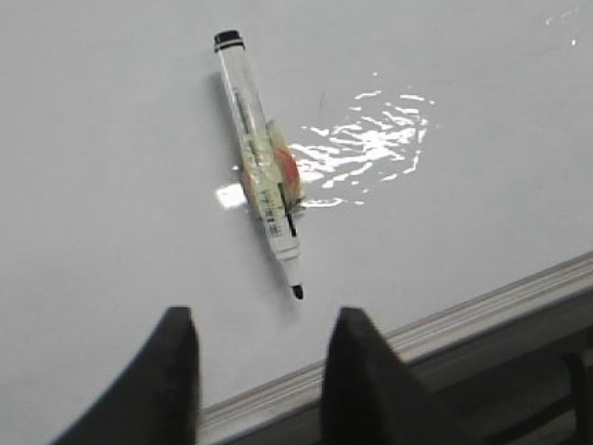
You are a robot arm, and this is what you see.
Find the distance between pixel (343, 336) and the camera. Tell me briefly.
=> Around 107 millimetres.
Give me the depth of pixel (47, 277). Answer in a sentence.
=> The depth is 336 millimetres.
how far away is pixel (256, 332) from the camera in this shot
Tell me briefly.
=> Maybe 354 millimetres.
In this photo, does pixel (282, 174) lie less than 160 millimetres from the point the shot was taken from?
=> no
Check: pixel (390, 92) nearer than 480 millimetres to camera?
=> yes
